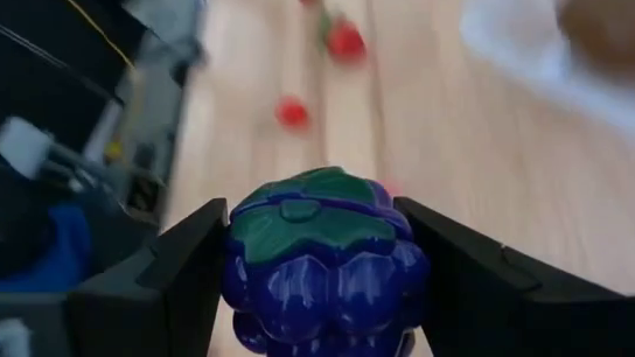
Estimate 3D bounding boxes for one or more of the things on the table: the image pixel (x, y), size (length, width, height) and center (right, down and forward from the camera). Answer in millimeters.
red toy strawberry: [343, 42]; [36, 28, 29]; [24, -119, 321] mm
red toy strawberry: [291, 112]; [24, 21, 21]; [-20, -54, 324] mm

